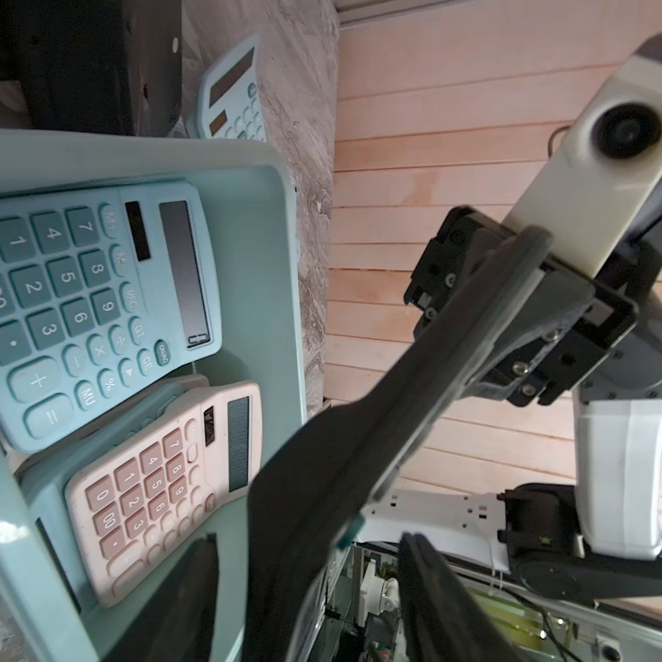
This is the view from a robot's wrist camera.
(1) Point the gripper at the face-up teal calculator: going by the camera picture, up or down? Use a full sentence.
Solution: In the gripper's camera frame, the direction toward the face-up teal calculator is up.
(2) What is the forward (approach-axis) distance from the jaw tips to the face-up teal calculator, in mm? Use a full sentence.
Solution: The forward distance from the fingertips along the gripper's axis to the face-up teal calculator is 128 mm.
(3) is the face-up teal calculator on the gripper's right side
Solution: No
